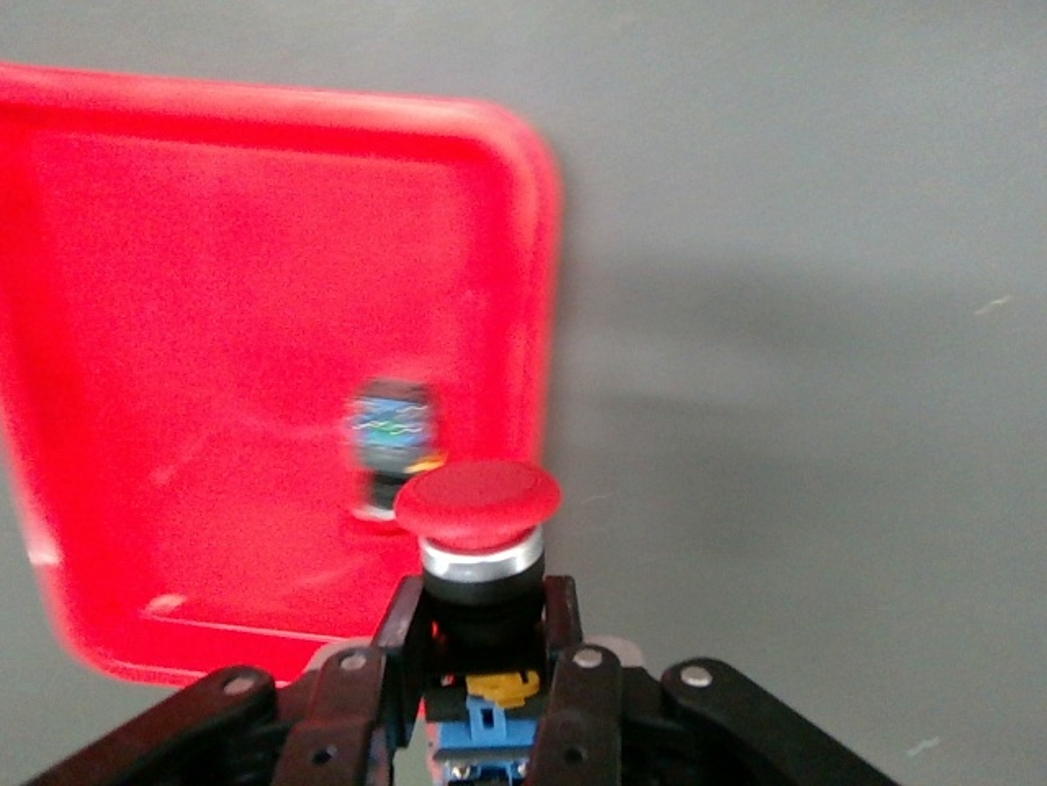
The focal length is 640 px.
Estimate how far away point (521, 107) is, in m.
0.270
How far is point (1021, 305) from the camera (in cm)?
28.8
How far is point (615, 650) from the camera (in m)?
0.132
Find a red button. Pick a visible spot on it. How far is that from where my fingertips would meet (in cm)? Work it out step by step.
Where the fingertips would meet: pixel (488, 640), depth: about 16.4 cm
Red button: pixel (467, 506), depth: about 14.2 cm
Ahead = object depth - fingertip depth = 14.2 - 16.4 = -2.2 cm
Right of the fingertips: about -0.3 cm
Down from the fingertips: about -3.8 cm
Total distance = sqrt(ahead^2 + right^2 + down^2) = sqrt((-2.2)^2 + (-0.3)^2 + (-3.8)^2) = 4.4 cm
